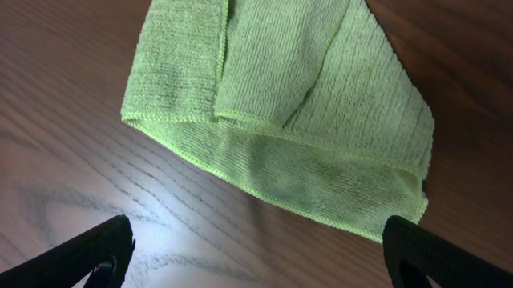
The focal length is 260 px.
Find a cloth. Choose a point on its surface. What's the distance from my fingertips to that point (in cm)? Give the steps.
Where the fingertips would meet: at (253, 238), depth ≈ 9.5 cm
Cloth: at (271, 91), depth ≈ 15.1 cm
Ahead = object depth - fingertip depth = 15.1 - 9.5 = 5.6 cm
Right of the fingertips ≈ 1.0 cm
Down from the fingertips ≈ -6.5 cm
Distance = sqrt(ahead^2 + right^2 + down^2) = sqrt(5.6^2 + 1.0^2 + (-6.5)^2) = 8.6 cm
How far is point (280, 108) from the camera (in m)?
0.153
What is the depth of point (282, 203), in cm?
17.7
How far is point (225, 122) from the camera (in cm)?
18.8
